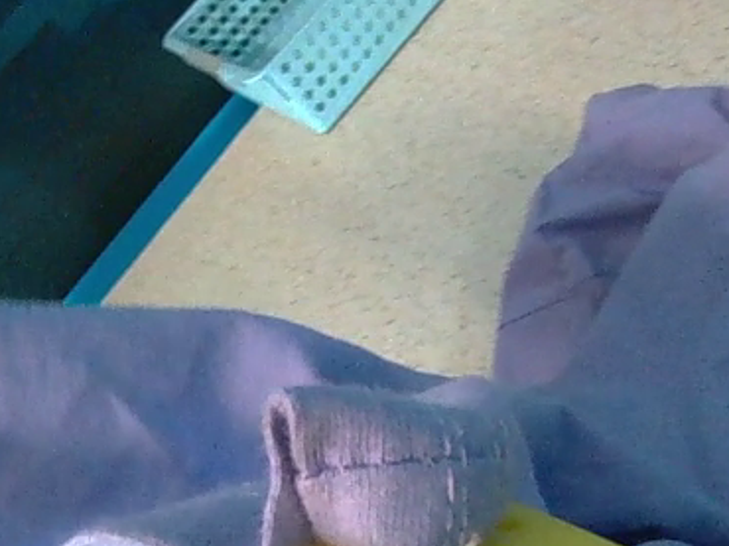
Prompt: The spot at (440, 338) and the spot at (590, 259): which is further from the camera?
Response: spot at (440, 338)

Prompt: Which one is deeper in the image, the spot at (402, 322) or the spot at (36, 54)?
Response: spot at (36, 54)

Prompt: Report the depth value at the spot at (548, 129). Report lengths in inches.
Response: 19.4

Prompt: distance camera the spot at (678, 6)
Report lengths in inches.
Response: 19.0

